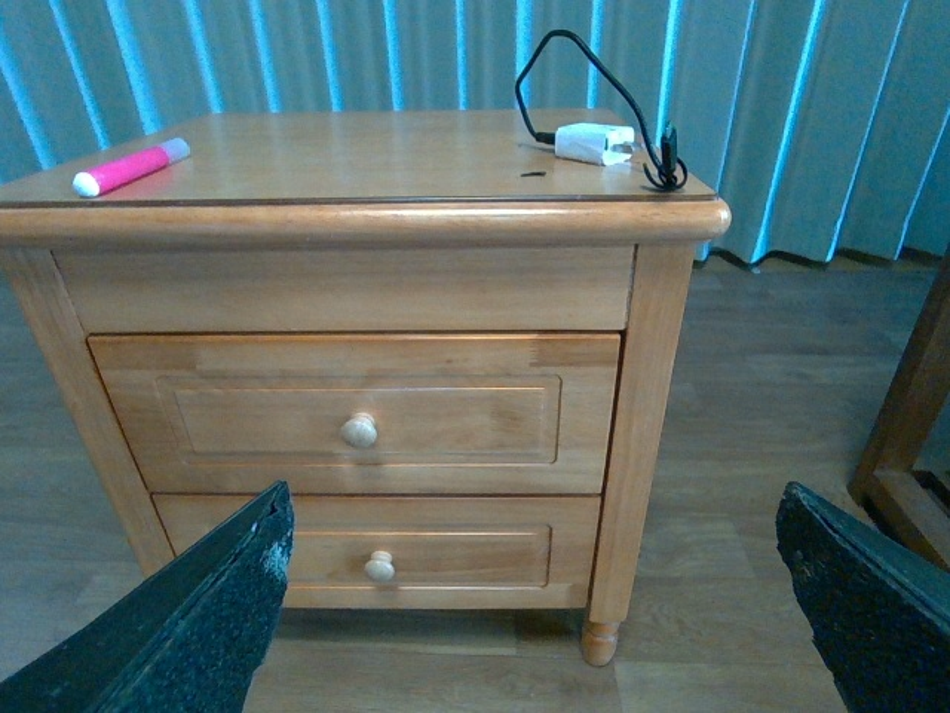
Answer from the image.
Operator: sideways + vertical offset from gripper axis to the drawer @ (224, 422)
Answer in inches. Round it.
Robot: You'd move 8 in to the left and 8 in down.
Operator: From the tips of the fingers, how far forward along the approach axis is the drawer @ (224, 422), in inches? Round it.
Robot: Approximately 11 in.
